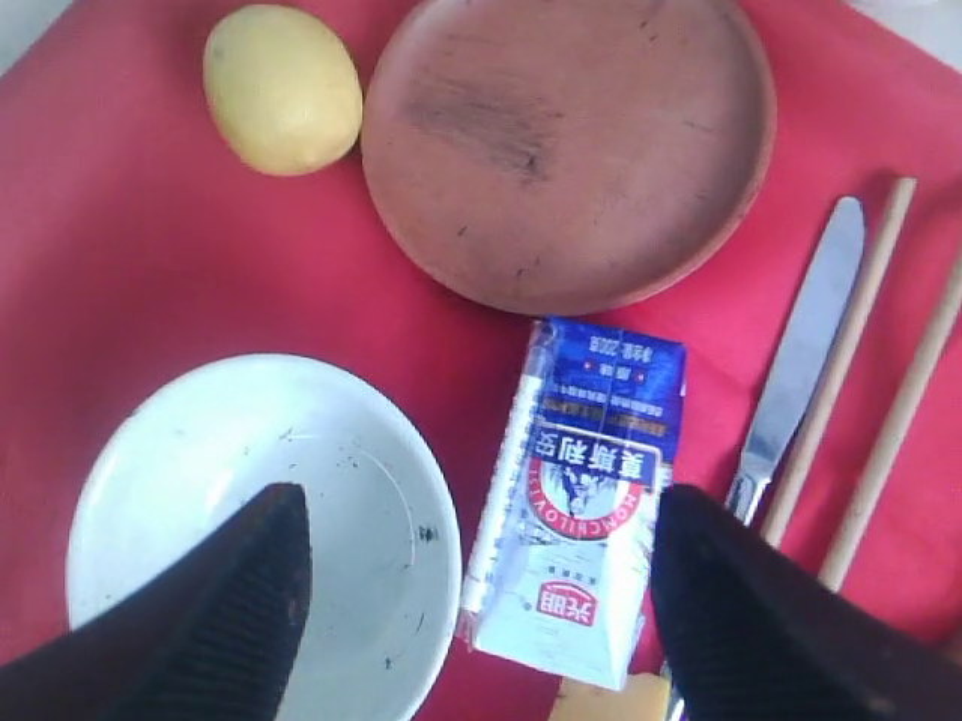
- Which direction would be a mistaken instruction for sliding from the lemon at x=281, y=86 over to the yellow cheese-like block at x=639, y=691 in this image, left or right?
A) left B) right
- A)
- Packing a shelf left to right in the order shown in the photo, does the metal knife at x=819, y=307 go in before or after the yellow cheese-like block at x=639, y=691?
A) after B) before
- A)
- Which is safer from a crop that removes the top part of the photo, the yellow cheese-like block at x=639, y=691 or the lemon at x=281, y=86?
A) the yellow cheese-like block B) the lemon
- A)
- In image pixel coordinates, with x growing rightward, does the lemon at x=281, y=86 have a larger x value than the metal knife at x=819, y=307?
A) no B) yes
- A)
